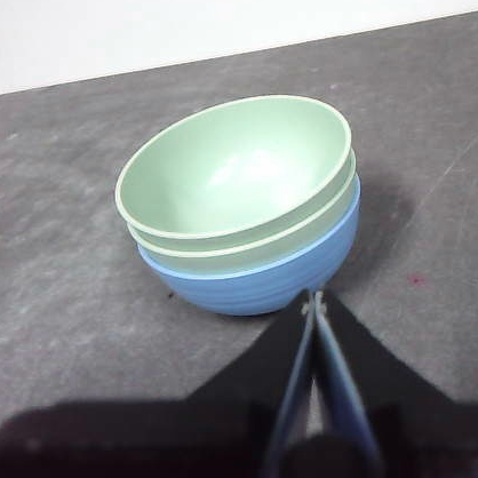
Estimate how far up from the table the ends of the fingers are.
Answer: around 4.7 inches
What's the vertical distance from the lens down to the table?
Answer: around 8.4 inches
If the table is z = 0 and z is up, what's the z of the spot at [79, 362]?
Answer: around 0.0 inches
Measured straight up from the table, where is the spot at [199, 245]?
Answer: around 2.9 inches
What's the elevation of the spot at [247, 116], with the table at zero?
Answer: around 3.2 inches
